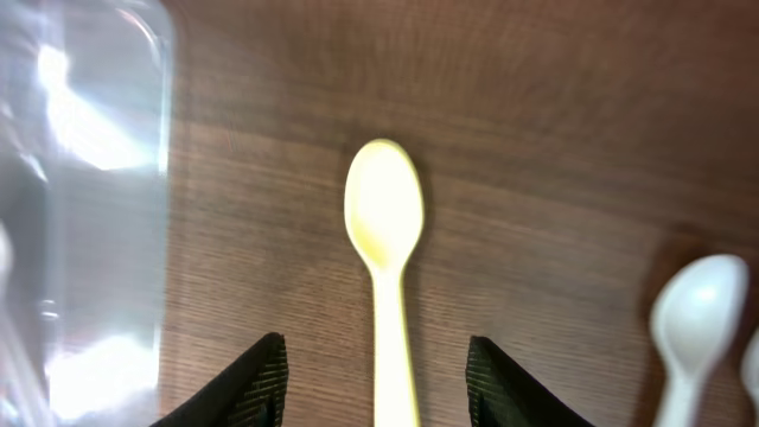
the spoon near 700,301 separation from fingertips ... 15.5 cm.
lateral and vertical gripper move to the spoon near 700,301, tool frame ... Right by 13.8 cm, down by 3.1 cm.
